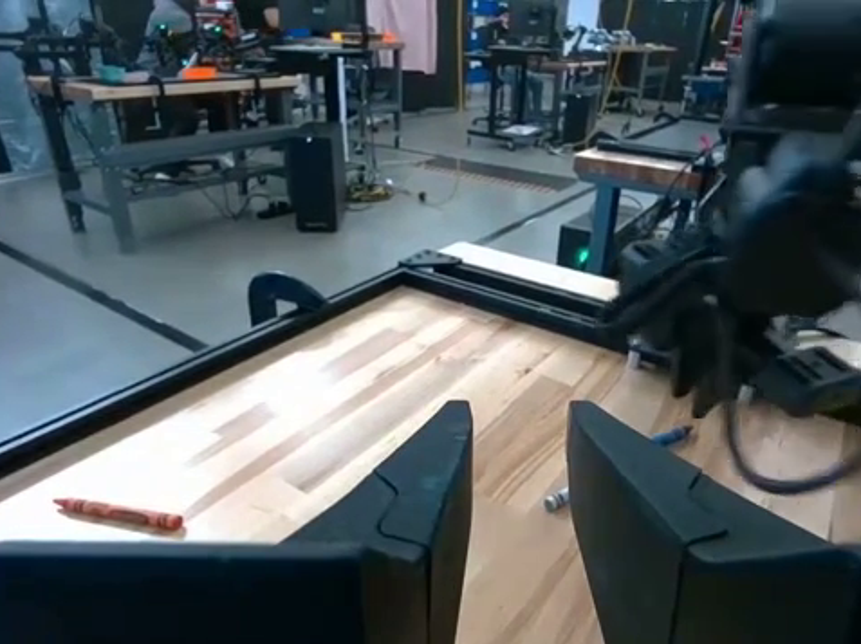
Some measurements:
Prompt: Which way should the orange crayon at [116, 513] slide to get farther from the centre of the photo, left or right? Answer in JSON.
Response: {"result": "left"}

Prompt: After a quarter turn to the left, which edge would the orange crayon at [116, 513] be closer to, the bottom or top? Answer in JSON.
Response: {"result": "bottom"}

